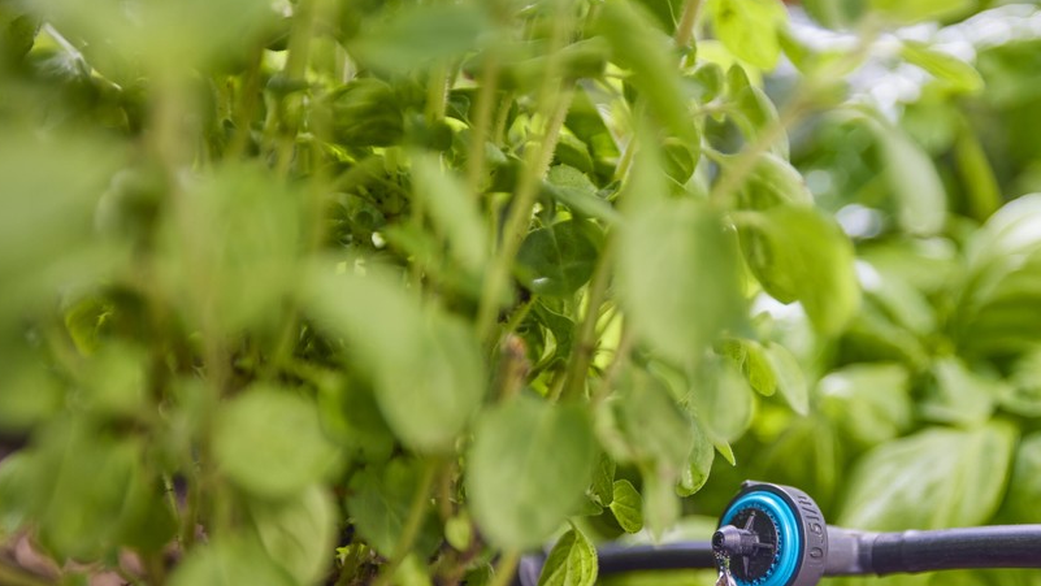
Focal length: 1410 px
Taking depth into account, what's the distance between the small green leaf at <403, 354> and the blue adjustment ring at <784, 545>?
a. 24.6 centimeters
b. 6.0 centimeters
c. 9.6 centimeters
d. 15.3 centimeters
-> c. 9.6 centimeters
Give an estimate of the distance between the plastic hose connector at <776, 545> and the large basil leaf at <909, 504>.
a. 2.9 centimeters
b. 6.1 centimeters
-> b. 6.1 centimeters
Depth of the blue adjustment ring at <784, 545> from the viewer?
a. 10.7 centimeters
b. 21.9 centimeters
-> b. 21.9 centimeters
